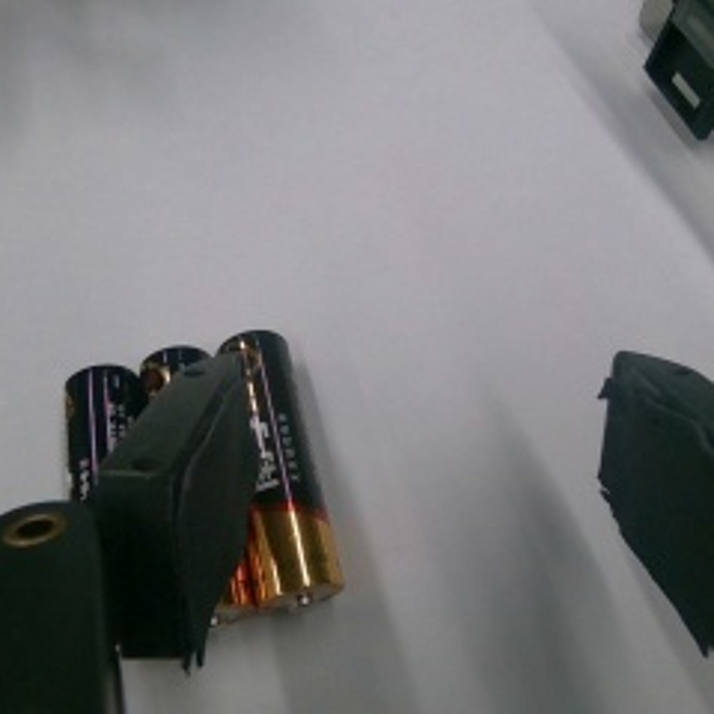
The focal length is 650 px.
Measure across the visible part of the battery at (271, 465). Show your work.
Physical size ~ 4.9 cm
Edge pixels: (241, 333), (304, 605)
Size in pixels = sqrt((304 - 241)**2 + (605 - 333)**2) = 279 px
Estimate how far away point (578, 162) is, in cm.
16.0
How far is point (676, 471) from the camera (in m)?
0.075
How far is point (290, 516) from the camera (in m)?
0.105
